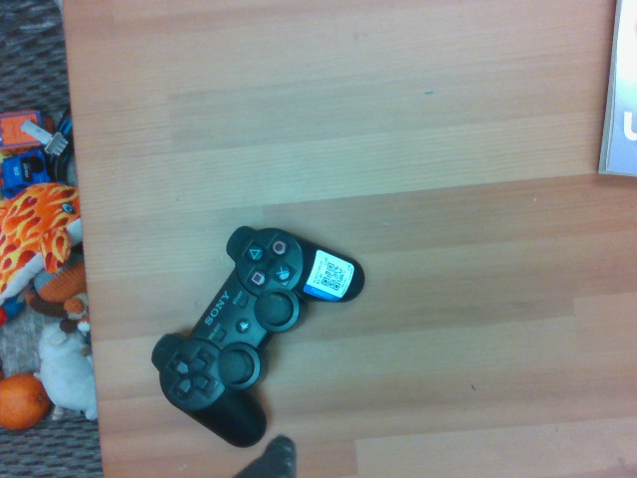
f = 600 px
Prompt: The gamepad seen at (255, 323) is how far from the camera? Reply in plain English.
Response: The distance between the lens and the gamepad seen at (255, 323) is 15.0 in.

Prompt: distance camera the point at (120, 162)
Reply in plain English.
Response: From where the picture was taken, the point at (120, 162) is about 17.1 in away.

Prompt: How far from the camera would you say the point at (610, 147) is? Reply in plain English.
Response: The point at (610, 147) sits 16.3 in from the camera.

